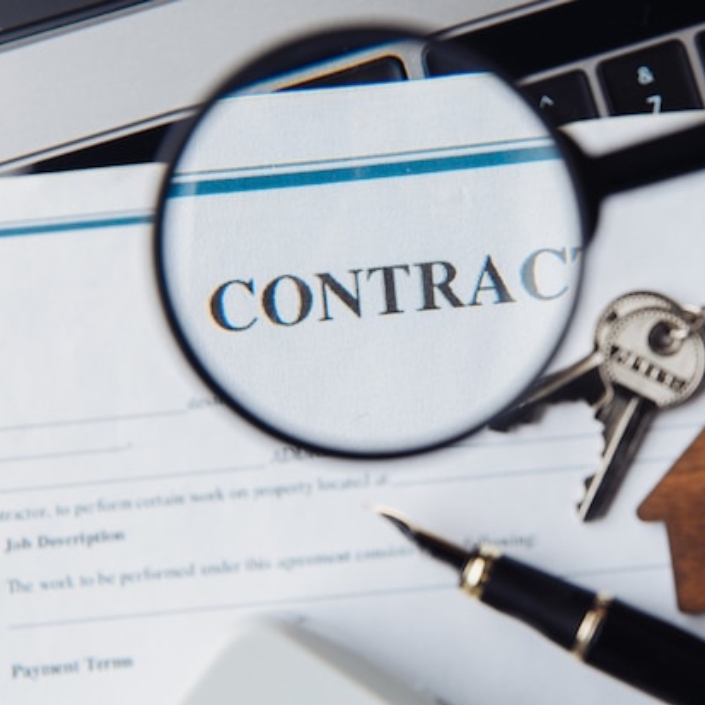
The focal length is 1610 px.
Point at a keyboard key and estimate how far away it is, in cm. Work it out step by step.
Position in the image: (649, 81)
Edge pixels: (601, 82), (692, 79)
Apparent size = √((692 − 601)² + (82 − 79)²) = 91 px
True size ≈ 1.7 cm
Distance = focal length × true size ÷ apparent size = 1610 × 1.7 ÷ 91 = 30.1 cm
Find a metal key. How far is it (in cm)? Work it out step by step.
Position in the image: (640, 388)
Edge pixels: (584, 519), (676, 306)
Apparent size = √((676 − 584)² + (519 − 306)²) = 232 px
True size ≈ 4.4 cm
Distance = focal length × true size ÷ apparent size = 1610 × 4.4 ÷ 232 = 30.5 cm
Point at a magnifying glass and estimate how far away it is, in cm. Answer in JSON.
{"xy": [402, 234], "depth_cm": 30.4}
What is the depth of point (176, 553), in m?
0.301
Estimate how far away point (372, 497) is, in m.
0.302
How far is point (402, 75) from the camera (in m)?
0.300
